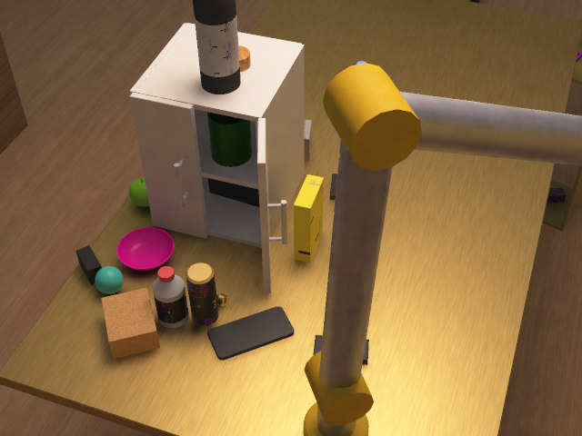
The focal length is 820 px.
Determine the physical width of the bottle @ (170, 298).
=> Something like 6 centimeters.
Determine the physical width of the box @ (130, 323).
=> Something like 9 centimeters.
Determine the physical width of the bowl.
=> Something like 12 centimeters.
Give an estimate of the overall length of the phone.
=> It's about 16 centimeters long.
